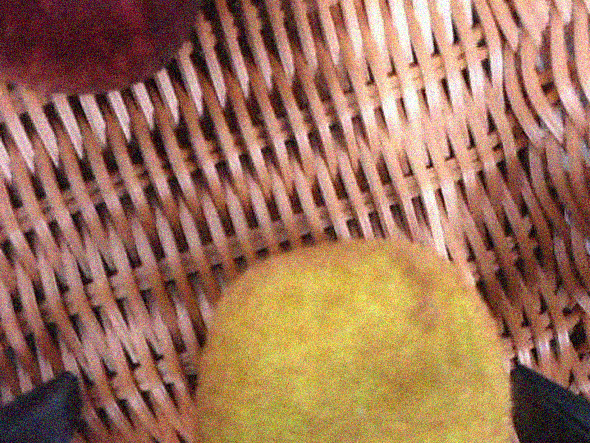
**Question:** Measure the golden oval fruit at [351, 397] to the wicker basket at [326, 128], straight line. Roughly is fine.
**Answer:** 0.07 metres

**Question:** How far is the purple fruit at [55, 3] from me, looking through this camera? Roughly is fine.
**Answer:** 0.08 metres

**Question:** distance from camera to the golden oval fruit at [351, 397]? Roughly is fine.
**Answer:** 0.09 metres

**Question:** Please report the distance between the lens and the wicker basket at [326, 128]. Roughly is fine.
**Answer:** 0.13 metres

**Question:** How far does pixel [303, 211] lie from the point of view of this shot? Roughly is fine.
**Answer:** 0.13 metres

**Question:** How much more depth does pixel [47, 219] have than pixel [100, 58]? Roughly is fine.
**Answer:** 0.04 metres

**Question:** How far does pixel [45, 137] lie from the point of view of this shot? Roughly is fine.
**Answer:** 0.13 metres

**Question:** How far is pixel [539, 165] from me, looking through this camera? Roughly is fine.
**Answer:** 0.13 metres

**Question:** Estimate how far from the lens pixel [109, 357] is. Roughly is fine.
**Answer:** 0.13 metres

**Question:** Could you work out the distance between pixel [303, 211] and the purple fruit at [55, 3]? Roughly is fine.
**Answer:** 0.07 metres

